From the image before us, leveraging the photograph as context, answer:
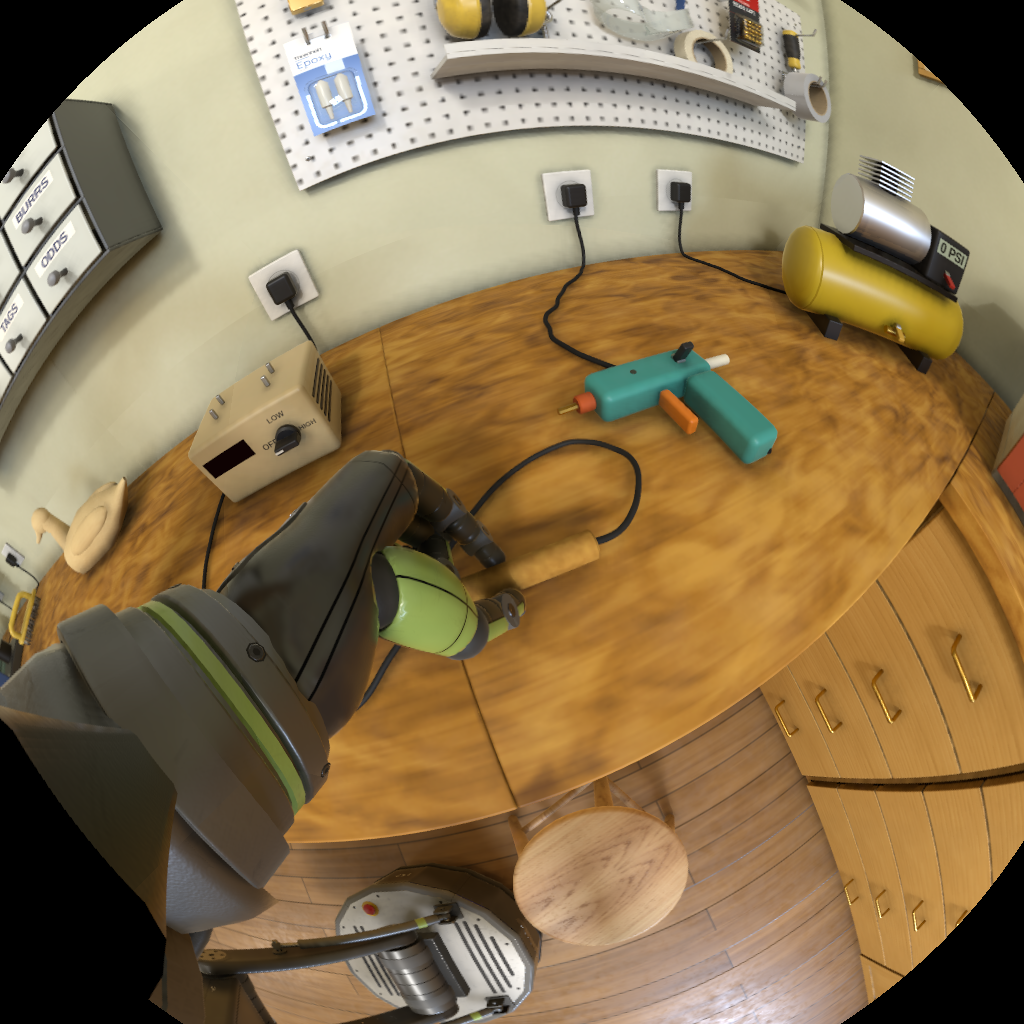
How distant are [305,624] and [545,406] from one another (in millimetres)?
288

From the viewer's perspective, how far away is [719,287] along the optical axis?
43.2 centimetres

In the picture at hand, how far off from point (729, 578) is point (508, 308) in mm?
427

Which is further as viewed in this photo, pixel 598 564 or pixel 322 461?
pixel 322 461

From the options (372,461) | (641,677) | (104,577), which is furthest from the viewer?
(104,577)

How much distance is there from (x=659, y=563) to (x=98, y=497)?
2.538 feet

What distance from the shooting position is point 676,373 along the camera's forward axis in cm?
27.4

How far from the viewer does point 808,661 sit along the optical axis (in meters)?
0.542

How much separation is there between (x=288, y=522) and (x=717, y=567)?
232 mm

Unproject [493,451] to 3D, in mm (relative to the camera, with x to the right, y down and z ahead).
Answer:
(-15, -49, 297)

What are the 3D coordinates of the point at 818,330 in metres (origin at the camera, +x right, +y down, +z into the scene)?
(0.440, -0.260, 0.349)

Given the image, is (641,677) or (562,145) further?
(562,145)

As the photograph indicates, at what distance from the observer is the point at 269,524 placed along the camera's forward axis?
29.8 centimetres

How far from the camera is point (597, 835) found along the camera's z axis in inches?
16.30

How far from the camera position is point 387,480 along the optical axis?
4.60 inches

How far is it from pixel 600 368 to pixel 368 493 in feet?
0.989

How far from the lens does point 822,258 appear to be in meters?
0.259

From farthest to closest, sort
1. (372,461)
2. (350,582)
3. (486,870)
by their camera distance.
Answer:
(486,870) > (372,461) > (350,582)

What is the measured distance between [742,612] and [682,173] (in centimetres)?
71.3

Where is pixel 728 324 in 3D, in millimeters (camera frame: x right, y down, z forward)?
(275, -238, 366)

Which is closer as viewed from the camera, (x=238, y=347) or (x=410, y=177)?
(x=410, y=177)

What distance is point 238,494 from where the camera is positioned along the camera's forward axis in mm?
317

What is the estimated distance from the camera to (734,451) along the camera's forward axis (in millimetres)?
250
